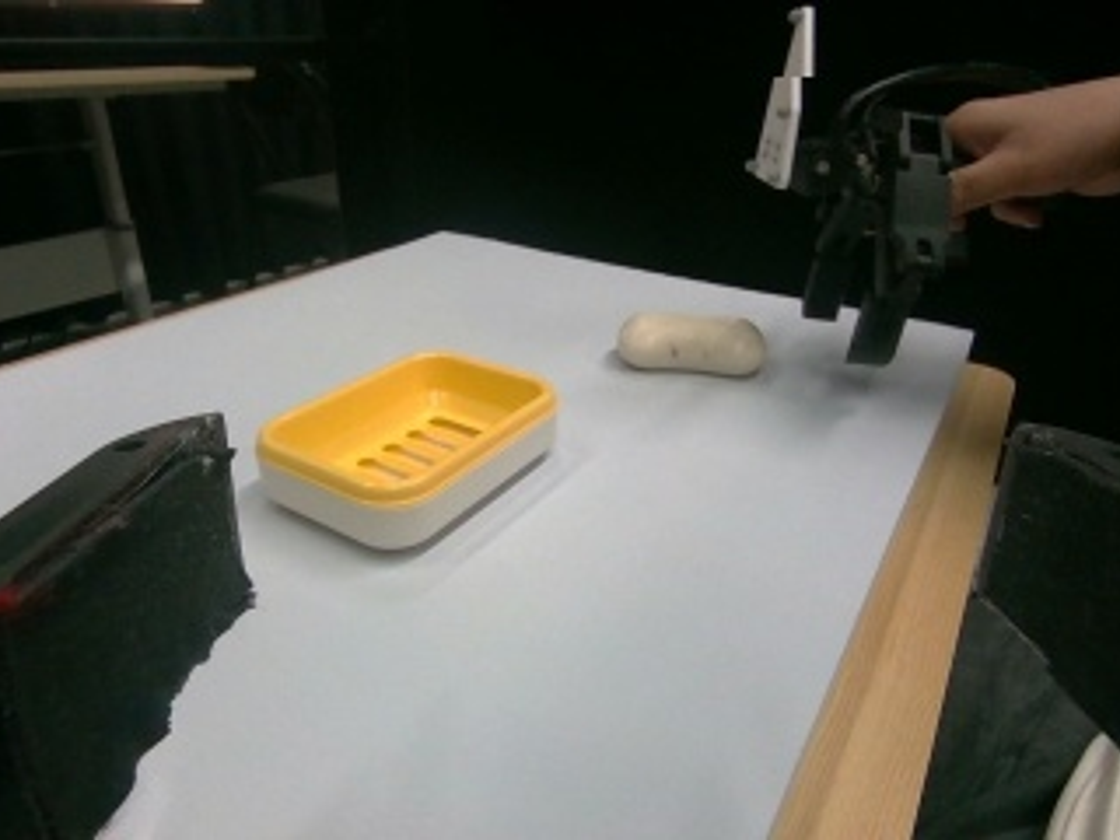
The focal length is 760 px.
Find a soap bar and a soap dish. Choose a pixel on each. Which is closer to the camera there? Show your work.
Soap bar: pixel (691, 344), depth ≈ 47.8 cm
Soap dish: pixel (411, 435), depth ≈ 39.2 cm
Depths: 39.2 < 47.8
Closer: soap dish
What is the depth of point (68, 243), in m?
1.716
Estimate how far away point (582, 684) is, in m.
0.257
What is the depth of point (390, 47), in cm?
116.7
